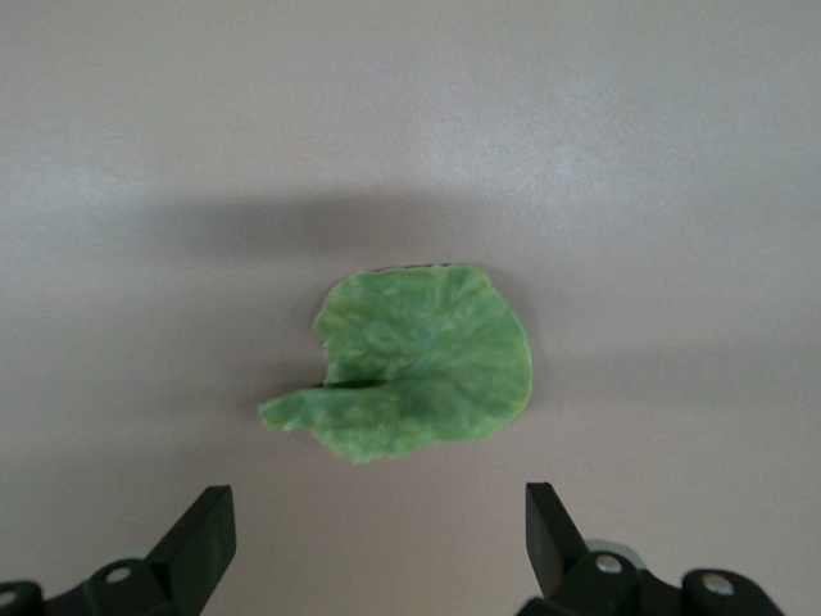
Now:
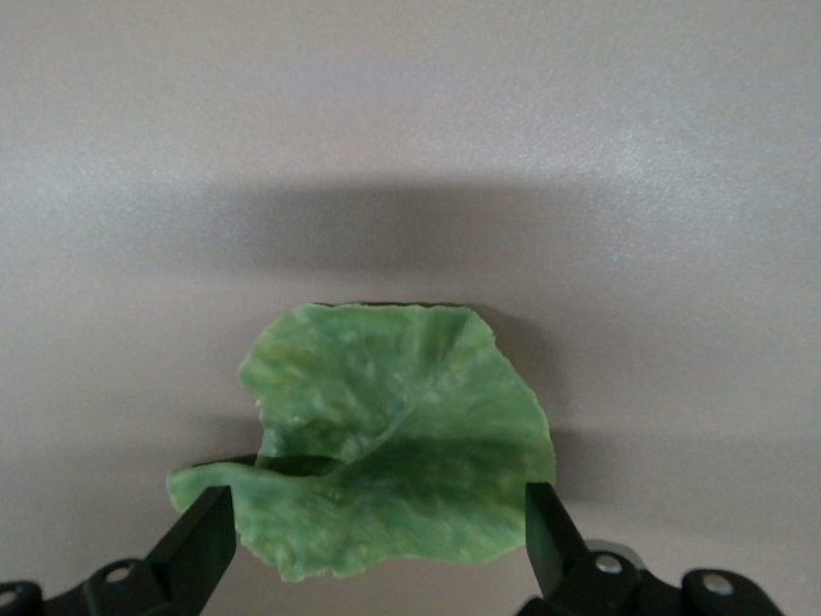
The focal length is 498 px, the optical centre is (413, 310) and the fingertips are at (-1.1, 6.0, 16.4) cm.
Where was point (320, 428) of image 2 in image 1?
[371, 357]
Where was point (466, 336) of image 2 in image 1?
[471, 283]
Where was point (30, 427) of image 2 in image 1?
[140, 381]
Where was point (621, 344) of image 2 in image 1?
[568, 282]
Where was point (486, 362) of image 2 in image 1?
[486, 297]
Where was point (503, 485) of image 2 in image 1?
[498, 382]
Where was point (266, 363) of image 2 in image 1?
[334, 313]
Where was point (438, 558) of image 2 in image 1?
[456, 440]
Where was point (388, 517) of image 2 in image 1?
[421, 415]
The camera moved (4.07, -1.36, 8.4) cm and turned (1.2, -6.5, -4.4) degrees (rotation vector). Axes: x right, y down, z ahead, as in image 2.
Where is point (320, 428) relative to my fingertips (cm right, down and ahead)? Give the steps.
Match in image 1: (371, 357)
Lens distortion: small
Corrected for the turn = (371, 357) rotated by (-1.2, 6.5, 4.4) degrees = (424, 366)
Parallax in x = 424 - 320 = 104 px
Pixels from centre = 424 - 413 = 11 px
Depth = (focal length * move right - pixels from centre * move ahead) / parallax = (498 * 4.07 - 11 * 8.4) / 104 = (2026.86 - 92.4) / 104 = 1934.46 / 104 = 18.6 cm
Right of the camera = (x - centre x) * depth / focal length = (320 - 413) * 18.6 / 498 = -3.5 cm
Down from the camera = (y - centre y) * depth / focal length = (428 - 310) * 18.6 / 498 = 4.4 cm
Offset = (right, down, depth) - fingertips = (-3.5, 4.4, 18.6) - (-1.1, 6.0, 16.4) = (-2.4, -1.6, 2.2) cm
Between the fingers? no
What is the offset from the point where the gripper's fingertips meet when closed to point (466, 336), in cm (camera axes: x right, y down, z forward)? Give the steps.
Match in image 1: (471, 283)
Lens distortion: small
Corrected for the turn = (471, 283) rotated by (-1.2, 6.5, 4.4) degrees = (531, 300)
Parallax in x = 531 - 466 = 65 px
Pixels from centre = 531 - 413 = 118 px
Depth = (focal length * move right - pixels from centre * move ahead) / parallax = (498 * 4.07 - 118 * 8.4) / 65 = (2026.86 - 991.2) / 65 = 1035.66 / 65 = 15.9 cm
Right of the camera = (x - centre x) * depth / focal length = (466 - 413) * 15.9 / 498 = 1.7 cm
Down from the camera = (y - centre y) * depth / focal length = (336 - 310) * 15.9 / 498 = 0.8 cm
Offset = (right, down, depth) - fingertips = (1.7, 0.8, 15.9) - (-1.1, 6.0, 16.4) = (2.8, -5.2, -0.5) cm
Between the fingers? no
